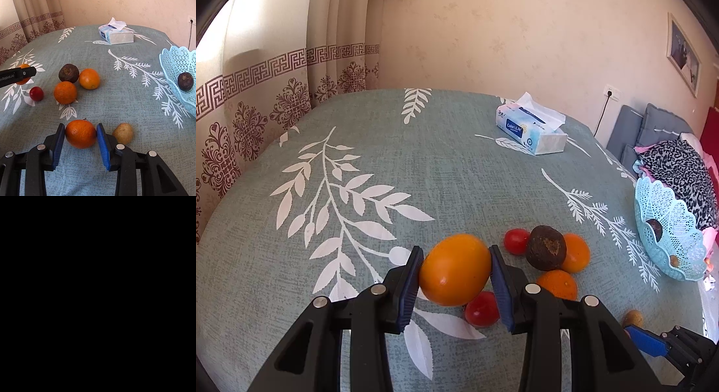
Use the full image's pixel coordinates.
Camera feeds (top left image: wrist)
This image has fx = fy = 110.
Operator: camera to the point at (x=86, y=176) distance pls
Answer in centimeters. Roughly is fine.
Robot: 10
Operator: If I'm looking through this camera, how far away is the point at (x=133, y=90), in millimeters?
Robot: 191
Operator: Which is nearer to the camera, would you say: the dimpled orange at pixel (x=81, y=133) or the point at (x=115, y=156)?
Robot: point at (x=115, y=156)
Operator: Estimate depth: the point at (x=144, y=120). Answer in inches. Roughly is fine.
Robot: 6
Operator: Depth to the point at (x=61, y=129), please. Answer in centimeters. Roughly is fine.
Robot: 10
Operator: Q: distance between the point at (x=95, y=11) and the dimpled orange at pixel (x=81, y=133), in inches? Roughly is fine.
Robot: 47
